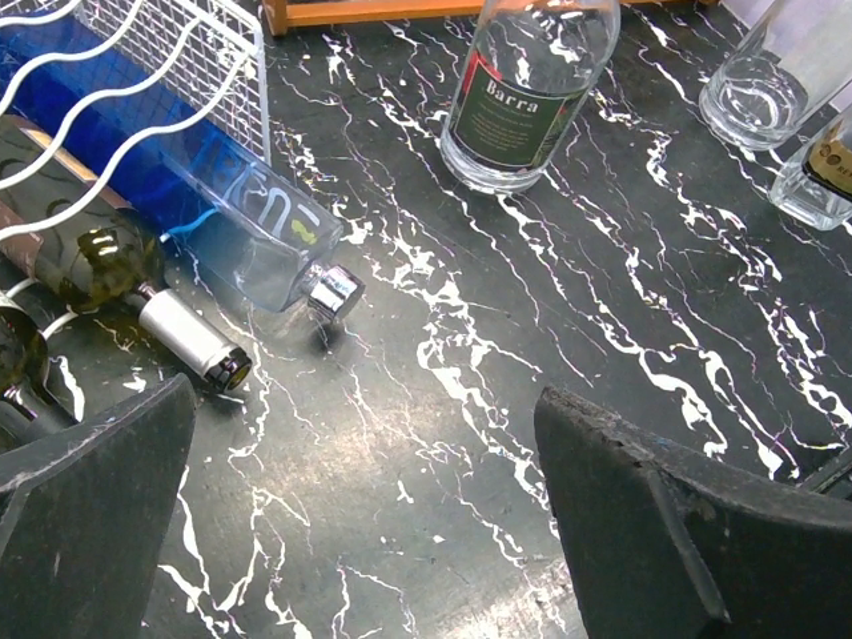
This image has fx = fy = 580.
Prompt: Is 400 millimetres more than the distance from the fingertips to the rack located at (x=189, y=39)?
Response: yes

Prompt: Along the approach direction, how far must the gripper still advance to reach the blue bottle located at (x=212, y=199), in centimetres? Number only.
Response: 20

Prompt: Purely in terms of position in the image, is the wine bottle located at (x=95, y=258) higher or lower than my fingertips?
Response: higher

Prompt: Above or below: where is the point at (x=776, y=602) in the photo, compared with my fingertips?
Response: below

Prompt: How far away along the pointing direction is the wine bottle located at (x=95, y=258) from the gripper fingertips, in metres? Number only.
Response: 0.16

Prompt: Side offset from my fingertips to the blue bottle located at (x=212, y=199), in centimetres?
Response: left by 9

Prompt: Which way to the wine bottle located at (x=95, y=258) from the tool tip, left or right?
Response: left

